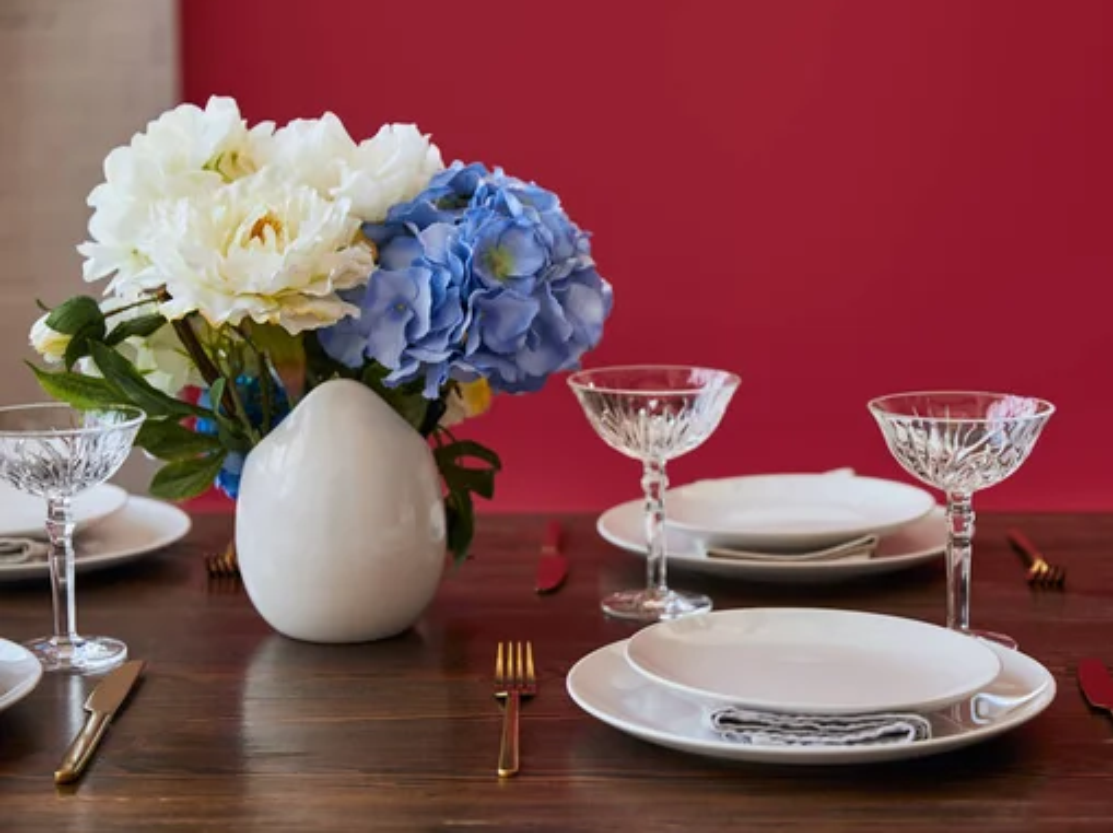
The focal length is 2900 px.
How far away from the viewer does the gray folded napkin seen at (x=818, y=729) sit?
It's roughly 156cm from the lens.

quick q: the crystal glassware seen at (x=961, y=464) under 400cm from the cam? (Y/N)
Y

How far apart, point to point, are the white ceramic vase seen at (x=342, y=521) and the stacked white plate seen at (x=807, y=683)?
I'd say 33cm.

